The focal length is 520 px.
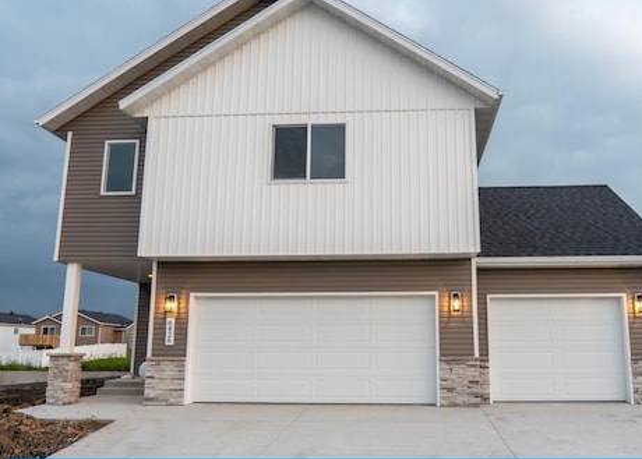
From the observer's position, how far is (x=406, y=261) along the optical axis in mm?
9632

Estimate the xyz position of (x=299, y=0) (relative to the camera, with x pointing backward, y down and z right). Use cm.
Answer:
(-1014, -436, -39)

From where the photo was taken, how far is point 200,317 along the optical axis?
10249 mm

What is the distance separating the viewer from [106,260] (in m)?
10.8

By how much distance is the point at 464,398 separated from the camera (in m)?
9.02

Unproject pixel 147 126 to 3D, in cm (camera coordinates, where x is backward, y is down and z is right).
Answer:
(-1077, -205, -343)

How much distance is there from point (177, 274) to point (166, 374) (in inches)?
74.7

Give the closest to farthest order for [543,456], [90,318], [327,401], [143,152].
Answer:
[543,456] < [327,401] < [143,152] < [90,318]

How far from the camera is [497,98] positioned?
9145 mm

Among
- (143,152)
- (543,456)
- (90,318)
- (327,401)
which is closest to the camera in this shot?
(543,456)

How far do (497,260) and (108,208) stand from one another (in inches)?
310

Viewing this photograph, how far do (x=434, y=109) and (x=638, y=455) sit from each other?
638 centimetres

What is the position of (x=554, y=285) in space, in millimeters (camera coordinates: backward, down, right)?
(-9656, 1082, 4541)

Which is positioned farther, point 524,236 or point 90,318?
point 90,318

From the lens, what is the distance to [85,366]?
65.3 feet

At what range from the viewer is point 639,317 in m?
9.29

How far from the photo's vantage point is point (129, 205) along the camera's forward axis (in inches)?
431

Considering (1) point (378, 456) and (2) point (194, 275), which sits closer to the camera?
(1) point (378, 456)

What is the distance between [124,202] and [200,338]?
322 centimetres

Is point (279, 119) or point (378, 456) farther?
point (279, 119)

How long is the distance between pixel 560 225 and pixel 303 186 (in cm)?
562

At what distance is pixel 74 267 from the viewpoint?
11.1 meters

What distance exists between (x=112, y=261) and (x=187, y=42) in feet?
16.9
